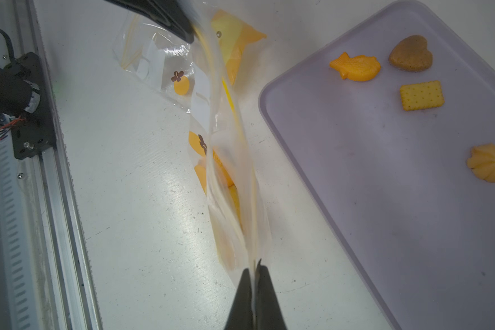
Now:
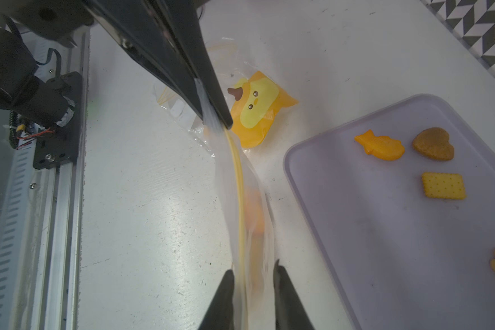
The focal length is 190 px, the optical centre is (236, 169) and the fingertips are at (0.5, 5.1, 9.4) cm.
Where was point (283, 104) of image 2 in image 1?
[249, 40]
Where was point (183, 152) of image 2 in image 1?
[158, 114]
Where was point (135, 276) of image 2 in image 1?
[136, 237]
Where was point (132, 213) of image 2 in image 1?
[121, 183]
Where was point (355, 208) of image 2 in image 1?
[333, 136]
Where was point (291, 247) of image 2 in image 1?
[276, 184]
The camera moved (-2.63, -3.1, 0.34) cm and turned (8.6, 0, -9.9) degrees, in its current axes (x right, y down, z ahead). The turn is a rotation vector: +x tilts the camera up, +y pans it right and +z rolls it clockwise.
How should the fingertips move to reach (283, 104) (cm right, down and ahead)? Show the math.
In image 1: (249, 40)
Lens distortion: small, but non-square pixels can throw off triangulation
Estimated depth ≈ 29.4 cm
Right of the camera ≈ 7.2 cm
Down from the camera ≈ -9.3 cm
From the fingertips = (right, down, depth) - fingertips = (7.2, -9.3, 29.4) - (0.5, 5.1, 9.4) = (6.7, -14.4, 20.0) cm
Would the fingertips close on that exact spot? no
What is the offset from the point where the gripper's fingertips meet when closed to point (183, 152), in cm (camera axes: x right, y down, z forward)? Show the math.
In image 1: (158, 114)
Lens distortion: small, but non-square pixels can throw off triangulation
Estimated depth ≈ 32.7 cm
Right of the camera ≈ -9.3 cm
Down from the camera ≈ -2.8 cm
From the fingertips = (right, down, depth) - fingertips = (-9.3, -2.8, 32.7) - (0.5, 5.1, 9.4) = (-9.8, -7.9, 23.3) cm
Would the fingertips close on that exact spot? no
